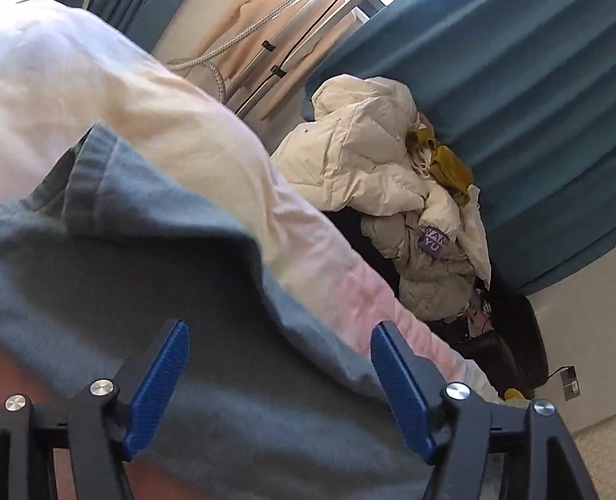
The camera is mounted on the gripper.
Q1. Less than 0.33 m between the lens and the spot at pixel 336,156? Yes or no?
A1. No

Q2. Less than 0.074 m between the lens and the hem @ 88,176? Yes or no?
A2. No

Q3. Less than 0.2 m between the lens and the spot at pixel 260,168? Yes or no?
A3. No

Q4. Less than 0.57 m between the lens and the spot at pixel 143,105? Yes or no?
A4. Yes

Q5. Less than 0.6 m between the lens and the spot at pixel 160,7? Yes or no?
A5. No

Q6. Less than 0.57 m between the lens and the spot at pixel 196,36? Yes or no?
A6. No

